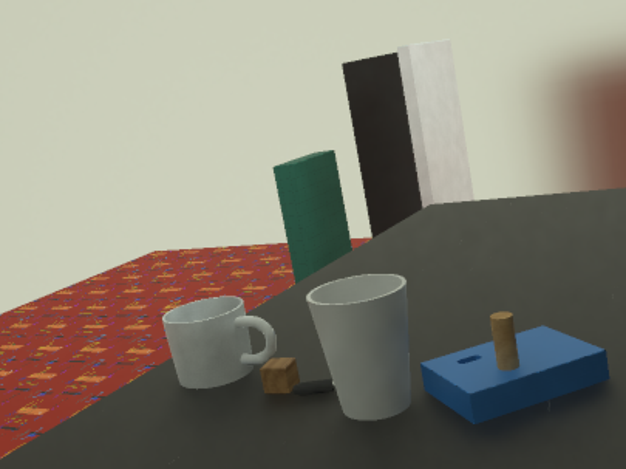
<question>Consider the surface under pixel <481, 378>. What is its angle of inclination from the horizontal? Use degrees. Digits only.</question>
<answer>0</answer>
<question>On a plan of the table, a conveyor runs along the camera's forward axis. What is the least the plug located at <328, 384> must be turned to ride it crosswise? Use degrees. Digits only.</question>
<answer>5</answer>
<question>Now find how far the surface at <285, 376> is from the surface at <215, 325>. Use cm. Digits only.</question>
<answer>8.6</answer>
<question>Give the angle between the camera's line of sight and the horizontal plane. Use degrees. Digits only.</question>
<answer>11</answer>
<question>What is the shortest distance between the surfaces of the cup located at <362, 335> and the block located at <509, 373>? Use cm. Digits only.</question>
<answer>1.2</answer>
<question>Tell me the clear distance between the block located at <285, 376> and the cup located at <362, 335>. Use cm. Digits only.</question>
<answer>5.9</answer>
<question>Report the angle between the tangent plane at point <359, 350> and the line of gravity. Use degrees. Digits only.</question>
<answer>7</answer>
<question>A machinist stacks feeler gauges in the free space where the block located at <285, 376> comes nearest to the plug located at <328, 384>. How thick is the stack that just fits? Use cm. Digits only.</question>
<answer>0.6</answer>
